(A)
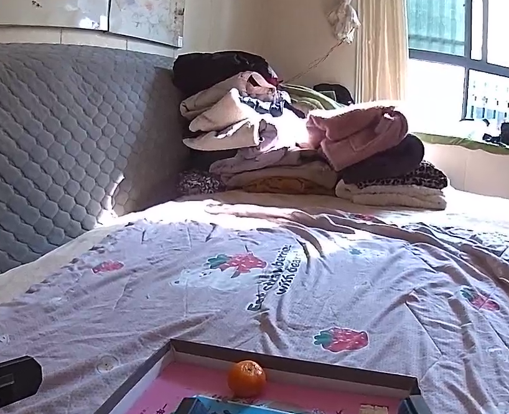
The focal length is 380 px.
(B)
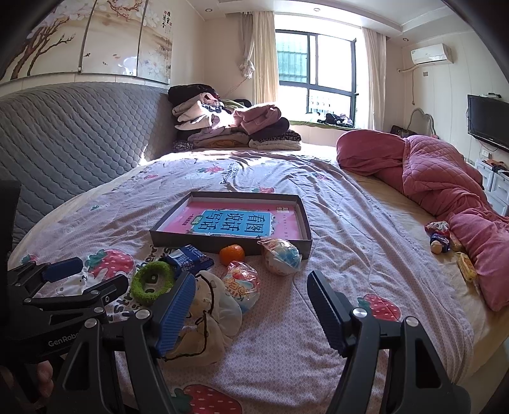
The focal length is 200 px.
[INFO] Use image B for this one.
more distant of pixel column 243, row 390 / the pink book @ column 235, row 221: the pink book @ column 235, row 221
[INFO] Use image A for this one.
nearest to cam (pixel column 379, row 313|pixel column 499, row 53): pixel column 379, row 313
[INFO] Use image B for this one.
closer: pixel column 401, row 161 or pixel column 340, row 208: pixel column 340, row 208
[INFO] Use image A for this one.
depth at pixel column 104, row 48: 130cm
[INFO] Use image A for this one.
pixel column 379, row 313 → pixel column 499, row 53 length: 345cm
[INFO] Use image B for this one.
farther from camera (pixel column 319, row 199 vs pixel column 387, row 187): pixel column 387, row 187
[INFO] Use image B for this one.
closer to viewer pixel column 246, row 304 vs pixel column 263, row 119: pixel column 246, row 304
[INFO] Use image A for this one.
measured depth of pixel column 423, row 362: 41cm
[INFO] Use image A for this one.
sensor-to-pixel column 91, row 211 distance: 107cm
